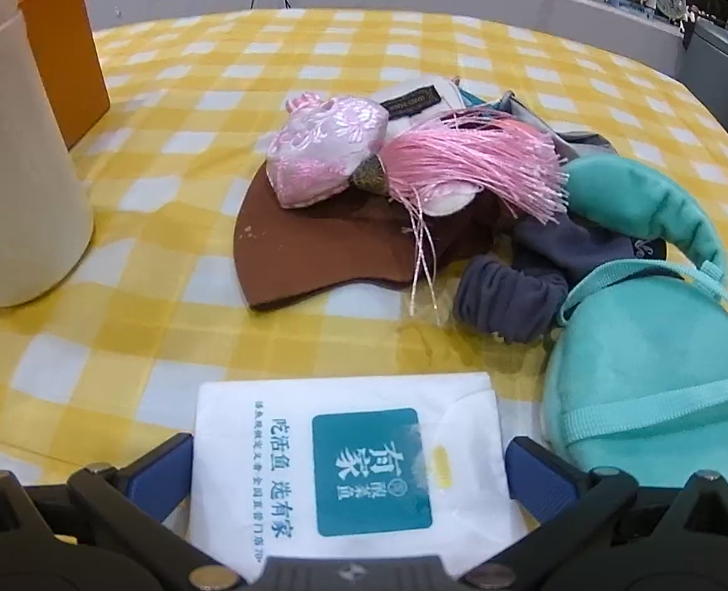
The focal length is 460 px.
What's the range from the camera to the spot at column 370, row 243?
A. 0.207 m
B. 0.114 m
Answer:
A. 0.207 m
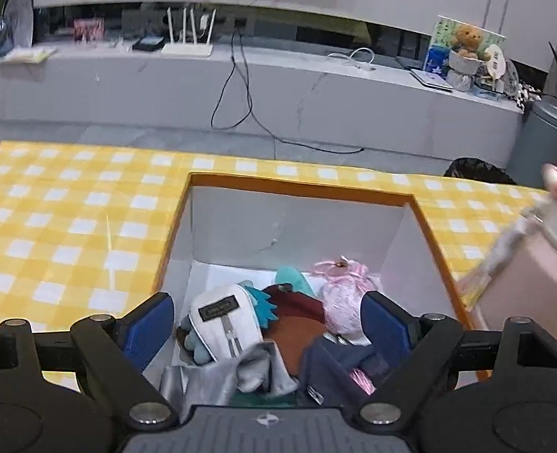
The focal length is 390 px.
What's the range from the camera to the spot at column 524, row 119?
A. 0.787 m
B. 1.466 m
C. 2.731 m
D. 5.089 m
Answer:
B. 1.466 m
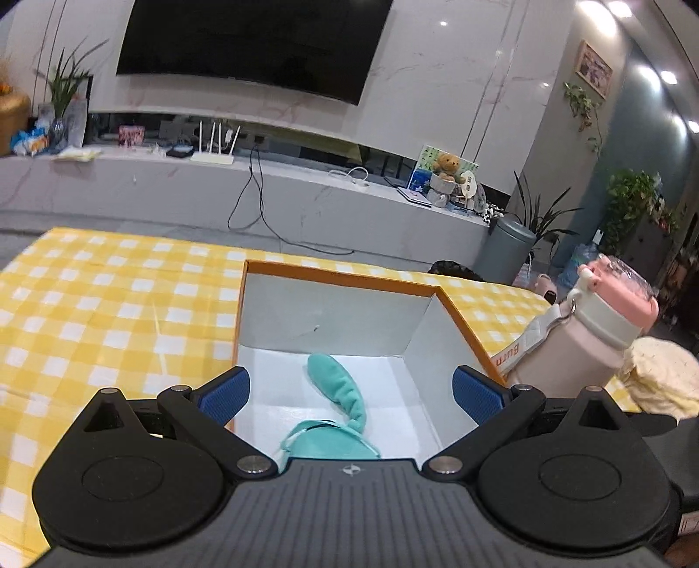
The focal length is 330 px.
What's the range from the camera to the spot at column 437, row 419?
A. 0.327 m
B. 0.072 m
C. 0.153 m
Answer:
A. 0.327 m
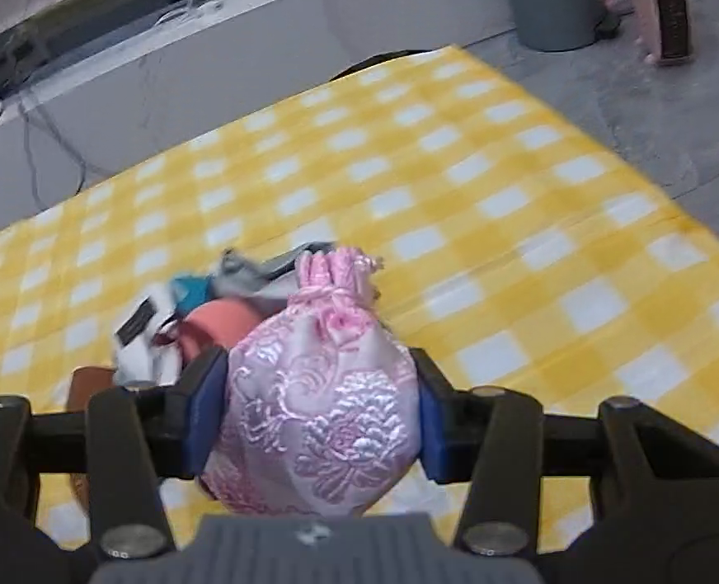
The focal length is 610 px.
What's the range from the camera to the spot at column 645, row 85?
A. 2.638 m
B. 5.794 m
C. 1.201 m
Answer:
C. 1.201 m
